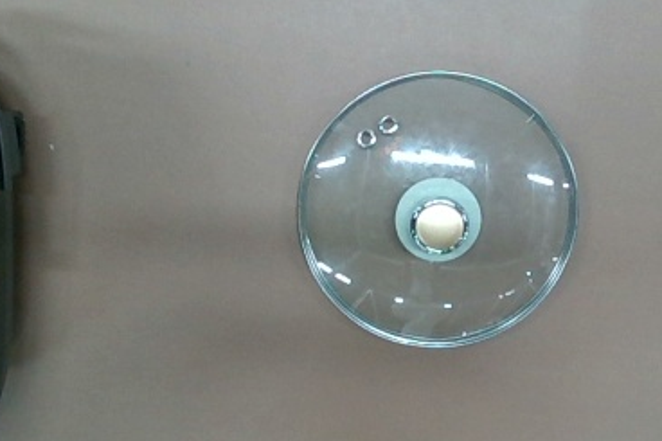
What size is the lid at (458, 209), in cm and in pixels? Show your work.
True size ≈ 23.6 cm
Edges: (299, 209), (576, 209)
Size in the image = 576 - 299 = 277 px
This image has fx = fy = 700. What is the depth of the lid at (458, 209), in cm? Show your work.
Depth = focal length * true size / size in the image = 700 * 23.6 / 277 = 59.6 cm
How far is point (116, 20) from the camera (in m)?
0.567
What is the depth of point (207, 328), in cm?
62.1
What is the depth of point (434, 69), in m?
0.574
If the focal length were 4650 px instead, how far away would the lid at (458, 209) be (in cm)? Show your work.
Depth = focal length * true size / size in the image = 4650 * 23.6 / 277 = 396.2 cm
